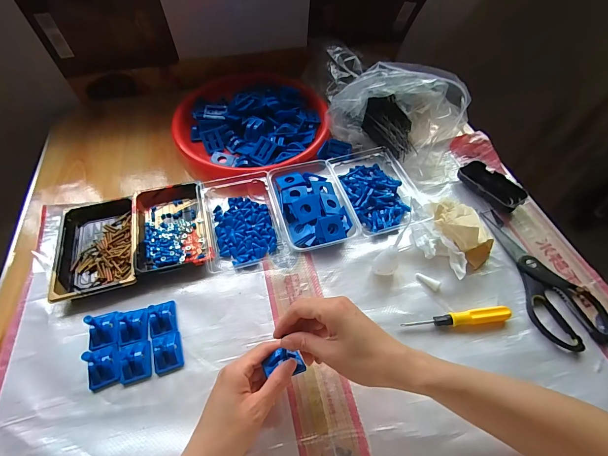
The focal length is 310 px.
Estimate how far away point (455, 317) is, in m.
0.40
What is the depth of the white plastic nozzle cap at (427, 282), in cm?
44.5
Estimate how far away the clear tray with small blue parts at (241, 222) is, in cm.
49.7
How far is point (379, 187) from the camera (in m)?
0.52
